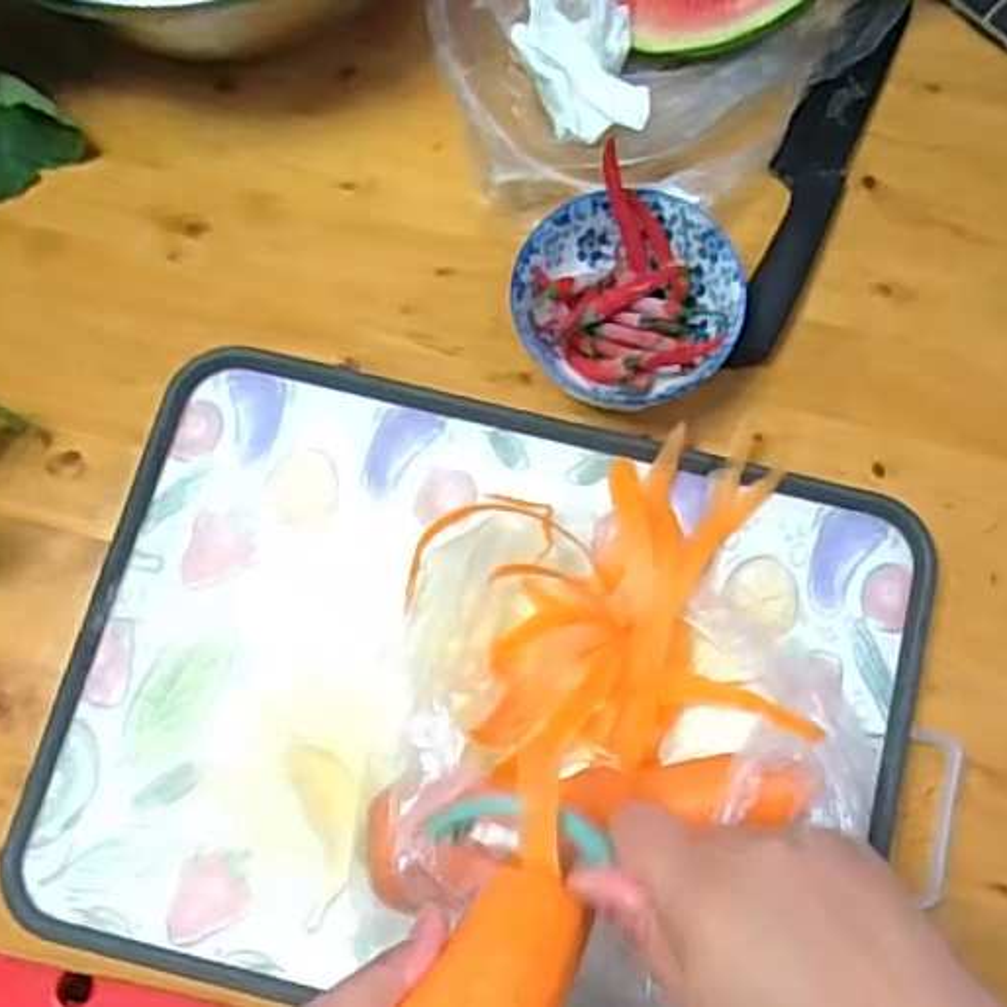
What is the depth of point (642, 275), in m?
0.52
